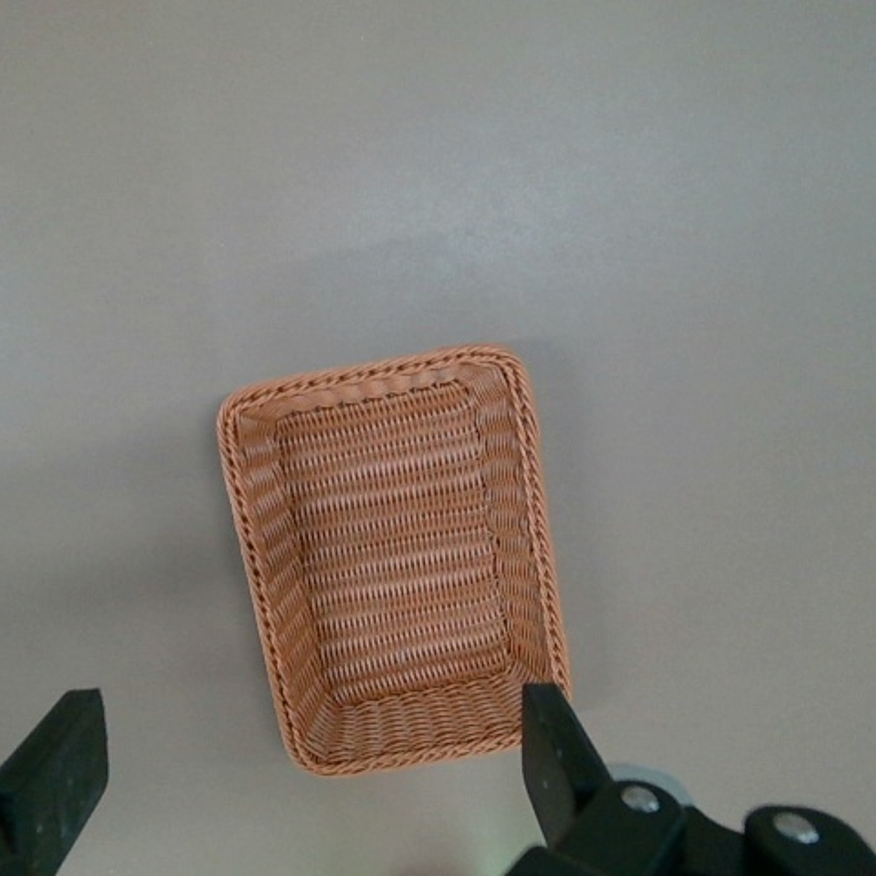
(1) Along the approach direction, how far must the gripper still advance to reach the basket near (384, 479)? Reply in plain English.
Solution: Measured along the approach axis, the fingertips are short of the basket by 44.6 cm.
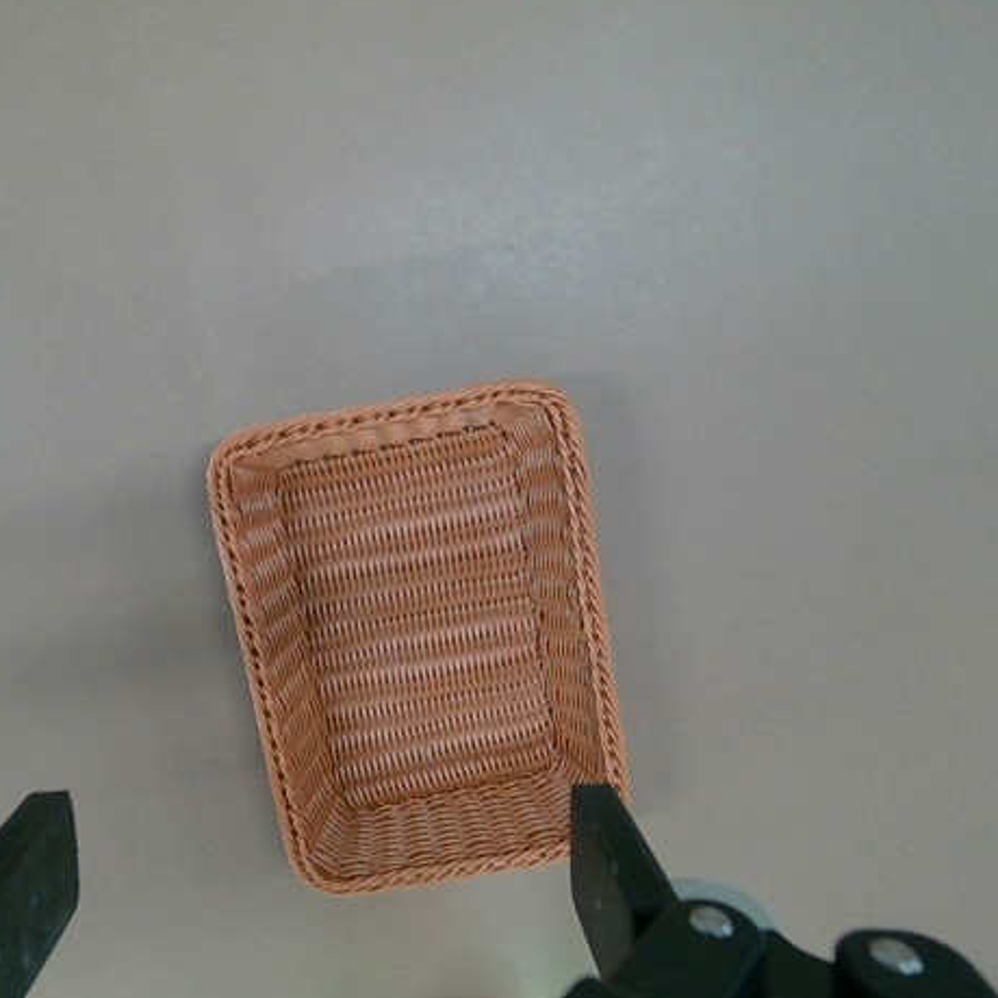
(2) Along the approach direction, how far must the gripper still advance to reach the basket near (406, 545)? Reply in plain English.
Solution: Measured along the approach axis, the fingertips are short of the basket by 44.5 cm.
